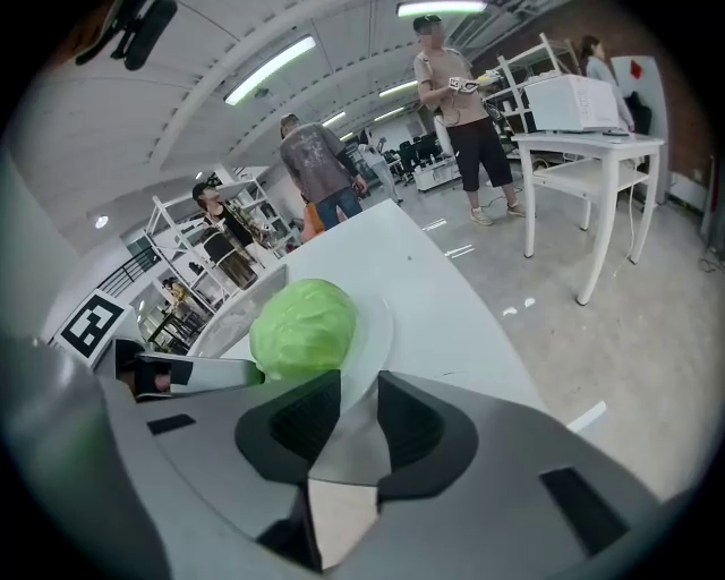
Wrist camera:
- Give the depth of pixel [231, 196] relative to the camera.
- ~247cm
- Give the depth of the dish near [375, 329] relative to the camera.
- ~15cm
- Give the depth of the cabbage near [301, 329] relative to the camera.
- ~11cm
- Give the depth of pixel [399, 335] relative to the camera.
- ~13cm
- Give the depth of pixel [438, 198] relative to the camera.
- ~250cm
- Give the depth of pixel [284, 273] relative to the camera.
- ~41cm
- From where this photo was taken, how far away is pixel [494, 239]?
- ~121cm
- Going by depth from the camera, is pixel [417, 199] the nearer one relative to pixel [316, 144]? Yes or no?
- no
